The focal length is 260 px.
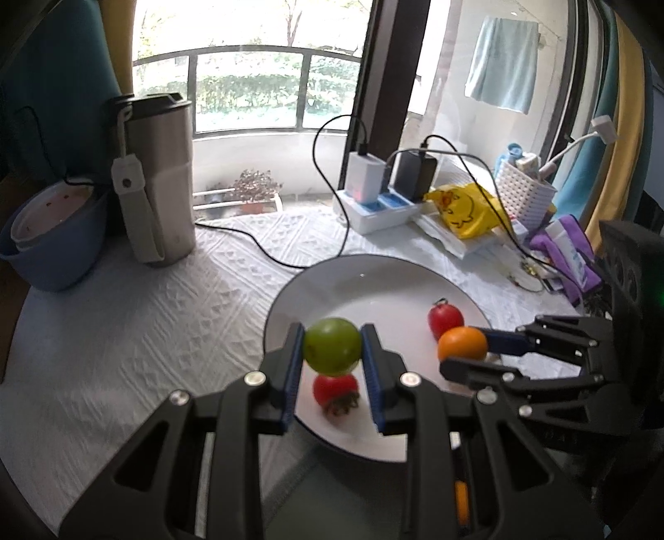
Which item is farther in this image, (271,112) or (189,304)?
(271,112)

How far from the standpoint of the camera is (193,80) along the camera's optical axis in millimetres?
1109

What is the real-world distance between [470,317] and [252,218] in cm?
26.2

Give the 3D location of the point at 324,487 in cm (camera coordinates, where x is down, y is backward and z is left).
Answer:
(12.8, -10.7, 0.3)

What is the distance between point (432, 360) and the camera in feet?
0.588

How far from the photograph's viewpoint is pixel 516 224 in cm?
32.9

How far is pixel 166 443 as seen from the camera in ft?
0.152

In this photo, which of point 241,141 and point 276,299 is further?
point 241,141

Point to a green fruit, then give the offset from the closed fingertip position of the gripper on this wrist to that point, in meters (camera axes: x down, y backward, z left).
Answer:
[331, 346], offset (0.000, 0.021, -0.001)

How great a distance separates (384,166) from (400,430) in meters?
0.280

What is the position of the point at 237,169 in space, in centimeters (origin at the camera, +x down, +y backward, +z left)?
(-62.2, -143.9, 58.3)

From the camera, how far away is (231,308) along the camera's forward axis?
0.199 metres

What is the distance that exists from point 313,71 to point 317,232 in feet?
5.471

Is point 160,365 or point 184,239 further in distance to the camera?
point 184,239

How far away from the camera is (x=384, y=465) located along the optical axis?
121 millimetres

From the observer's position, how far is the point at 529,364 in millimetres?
187

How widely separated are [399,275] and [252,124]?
169.9 cm

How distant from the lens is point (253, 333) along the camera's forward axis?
185 millimetres

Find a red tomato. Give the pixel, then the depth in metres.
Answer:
(335,389), 0.130 metres
